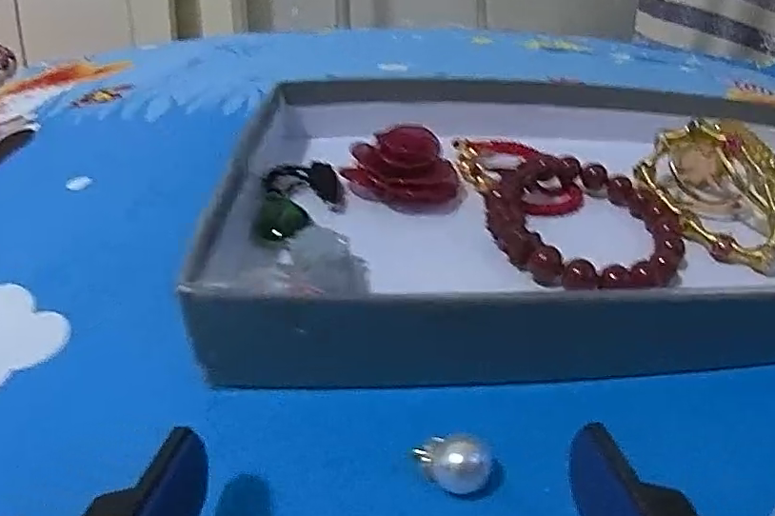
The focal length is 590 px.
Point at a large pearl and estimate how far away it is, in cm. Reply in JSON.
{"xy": [457, 465], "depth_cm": 12.5}
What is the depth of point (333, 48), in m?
0.449
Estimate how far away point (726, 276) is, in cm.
19.3
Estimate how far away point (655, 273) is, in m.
0.182
